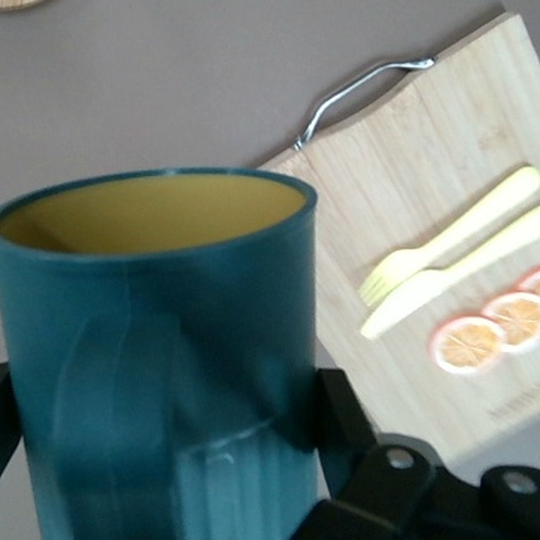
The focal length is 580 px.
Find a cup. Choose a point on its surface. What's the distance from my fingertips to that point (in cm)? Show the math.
Where the fingertips would meet: at (166, 406), depth ≈ 16.4 cm
Cup: at (157, 287), depth ≈ 11.2 cm
Forward = object depth - fingertip depth = 11.2 - 16.4 = -5.2 cm
Right of the fingertips ≈ 0.1 cm
Down from the fingertips ≈ -4.3 cm
Straight-line distance = √(forward² + right² + down²) = √((-5.2)² + 0.1² + (-4.3)²) = 6.7 cm
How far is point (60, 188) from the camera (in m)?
0.168
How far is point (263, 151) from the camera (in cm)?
42.4
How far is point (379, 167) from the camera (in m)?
0.419
